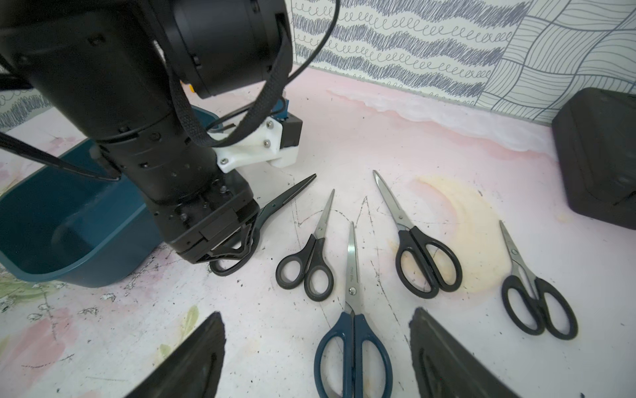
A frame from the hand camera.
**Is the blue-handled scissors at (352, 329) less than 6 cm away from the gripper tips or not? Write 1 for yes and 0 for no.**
0

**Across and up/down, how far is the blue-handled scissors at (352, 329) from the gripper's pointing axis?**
right by 3.5 cm; down by 11.5 cm

